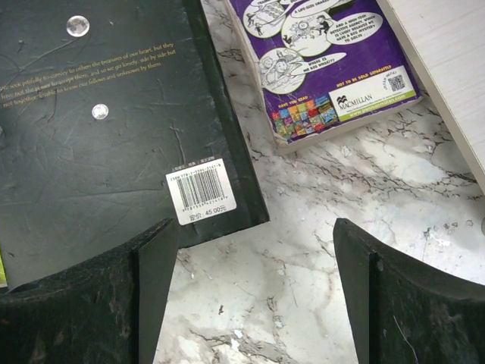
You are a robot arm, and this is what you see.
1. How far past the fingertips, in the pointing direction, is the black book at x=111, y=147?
About 6 centimetres
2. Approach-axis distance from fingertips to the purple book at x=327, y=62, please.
About 18 centimetres
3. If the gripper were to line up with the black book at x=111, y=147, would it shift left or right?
Left
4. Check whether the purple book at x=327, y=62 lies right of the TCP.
Yes
